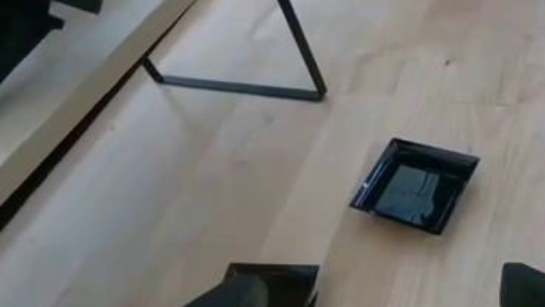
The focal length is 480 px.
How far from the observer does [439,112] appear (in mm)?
346

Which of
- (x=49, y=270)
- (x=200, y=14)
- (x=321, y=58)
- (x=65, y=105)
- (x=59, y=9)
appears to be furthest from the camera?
(x=200, y=14)

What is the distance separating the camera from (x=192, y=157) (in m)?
0.415

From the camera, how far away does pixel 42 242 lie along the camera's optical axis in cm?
41.0

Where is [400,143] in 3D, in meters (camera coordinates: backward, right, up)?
(-0.324, 0.089, 0.007)

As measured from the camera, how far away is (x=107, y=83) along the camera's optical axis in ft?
0.821

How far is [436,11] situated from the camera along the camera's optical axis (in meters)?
0.434

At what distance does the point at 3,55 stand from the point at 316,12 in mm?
327

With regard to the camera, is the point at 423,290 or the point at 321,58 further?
the point at 321,58

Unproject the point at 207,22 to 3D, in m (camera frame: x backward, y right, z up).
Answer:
(-0.575, -0.071, 0.147)

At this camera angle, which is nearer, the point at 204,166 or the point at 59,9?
the point at 59,9

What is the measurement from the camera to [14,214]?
45.4 centimetres

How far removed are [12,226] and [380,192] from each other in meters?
0.328

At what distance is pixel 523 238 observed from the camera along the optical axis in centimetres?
25.4

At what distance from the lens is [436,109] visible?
34.9 cm

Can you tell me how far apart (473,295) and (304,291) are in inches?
3.72

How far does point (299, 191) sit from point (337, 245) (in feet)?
0.194

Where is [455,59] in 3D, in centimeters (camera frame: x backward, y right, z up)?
(-37.9, 14.8, 7.6)

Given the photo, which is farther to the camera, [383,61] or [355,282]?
[383,61]

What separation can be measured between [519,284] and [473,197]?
0.211m

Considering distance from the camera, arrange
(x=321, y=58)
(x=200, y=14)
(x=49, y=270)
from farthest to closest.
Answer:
1. (x=200, y=14)
2. (x=321, y=58)
3. (x=49, y=270)

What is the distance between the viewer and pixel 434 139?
1.082ft

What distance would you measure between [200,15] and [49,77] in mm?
363
